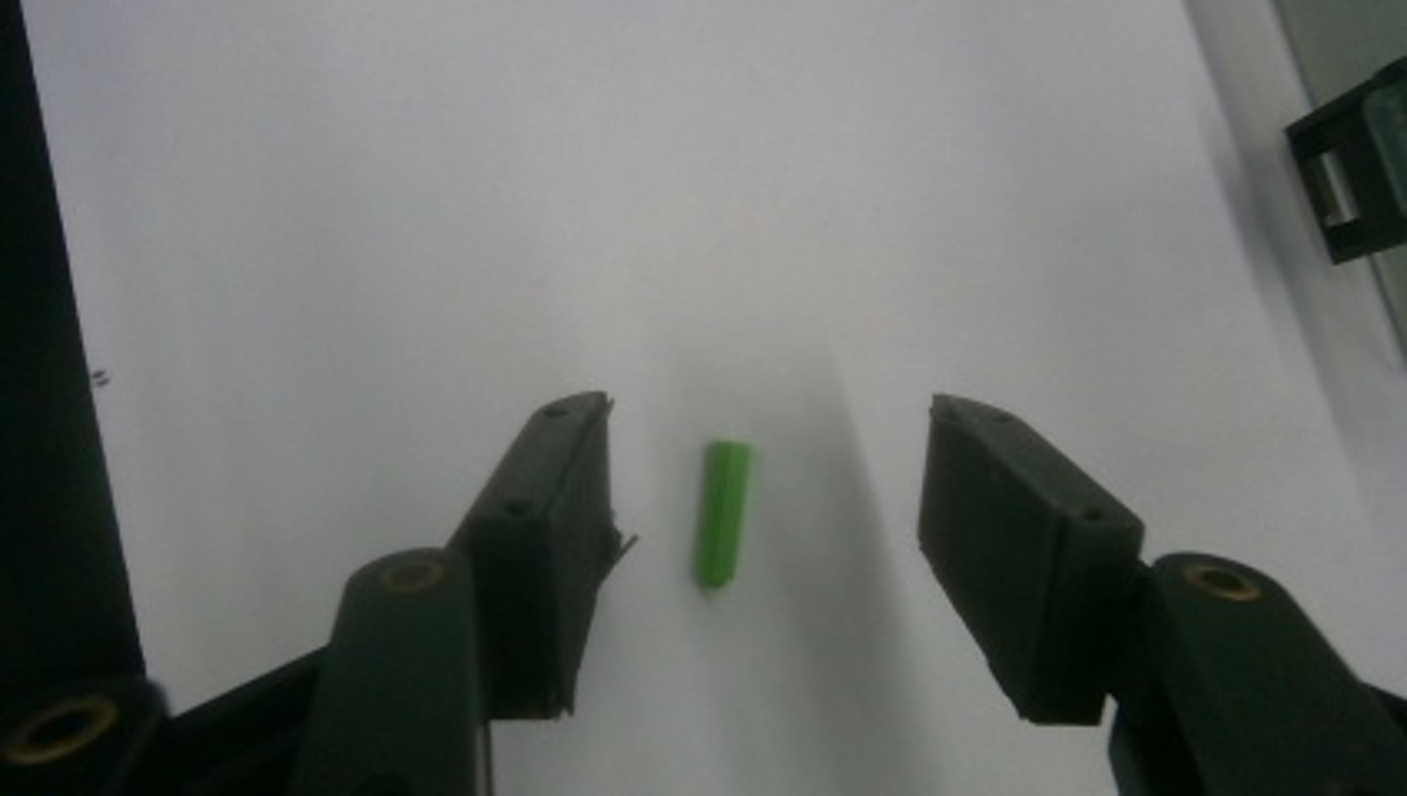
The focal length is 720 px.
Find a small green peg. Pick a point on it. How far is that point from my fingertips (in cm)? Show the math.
Where the fingertips would meet: pixel (759, 440), depth ≈ 11.2 cm
Small green peg: pixel (721, 512), depth ≈ 12.8 cm
Ahead = object depth - fingertip depth = 12.8 - 11.2 = 1.6 cm
Right of the fingertips ≈ -0.5 cm
Down from the fingertips ≈ 1.4 cm
Straight-line distance = √(ahead² + right² + down²) = √(1.6² + (-0.5)² + 1.4²) = 2.2 cm
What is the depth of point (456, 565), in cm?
7.1
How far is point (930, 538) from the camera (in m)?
0.093
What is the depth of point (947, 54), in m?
0.139
